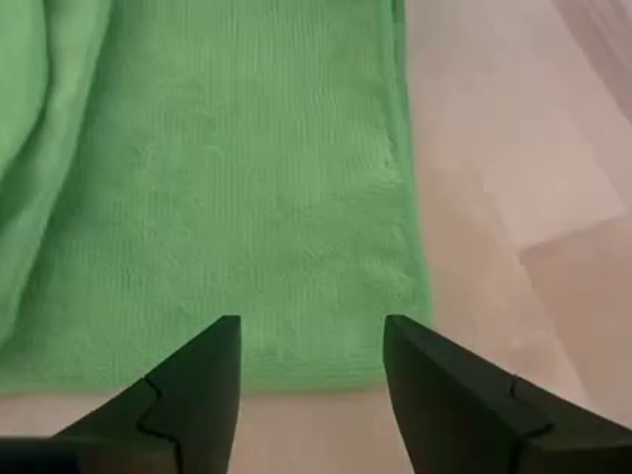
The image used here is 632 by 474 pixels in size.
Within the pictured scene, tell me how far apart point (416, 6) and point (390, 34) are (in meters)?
0.021

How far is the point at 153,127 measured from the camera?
181 millimetres

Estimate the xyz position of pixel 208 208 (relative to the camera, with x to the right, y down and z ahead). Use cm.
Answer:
(-3.8, -1.0, 17.3)

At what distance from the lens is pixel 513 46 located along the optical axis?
20.7 centimetres

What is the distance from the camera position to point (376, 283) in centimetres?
16.9

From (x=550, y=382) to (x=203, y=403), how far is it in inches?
5.30

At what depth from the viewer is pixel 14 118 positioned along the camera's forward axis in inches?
6.65

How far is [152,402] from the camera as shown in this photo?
6.4 cm

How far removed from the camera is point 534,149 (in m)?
0.191

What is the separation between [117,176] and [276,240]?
0.205 ft

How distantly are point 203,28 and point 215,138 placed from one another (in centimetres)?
5.1

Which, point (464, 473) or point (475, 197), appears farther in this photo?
point (475, 197)

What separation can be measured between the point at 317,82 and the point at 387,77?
27 millimetres

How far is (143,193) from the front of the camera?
6.79 inches

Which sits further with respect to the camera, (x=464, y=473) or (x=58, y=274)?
(x=58, y=274)

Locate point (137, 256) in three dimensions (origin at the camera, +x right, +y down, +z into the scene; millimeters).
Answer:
(-61, 7, 164)

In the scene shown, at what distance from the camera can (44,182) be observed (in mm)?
164

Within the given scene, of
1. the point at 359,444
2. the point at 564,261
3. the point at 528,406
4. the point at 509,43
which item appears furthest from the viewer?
the point at 509,43

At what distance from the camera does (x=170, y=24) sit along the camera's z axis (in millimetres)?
197

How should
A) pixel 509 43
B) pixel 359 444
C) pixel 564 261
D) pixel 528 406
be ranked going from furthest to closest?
pixel 509 43 > pixel 564 261 > pixel 359 444 > pixel 528 406

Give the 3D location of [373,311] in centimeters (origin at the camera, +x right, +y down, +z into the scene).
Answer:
(1.9, 2.5, 16.6)

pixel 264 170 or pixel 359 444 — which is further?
pixel 264 170
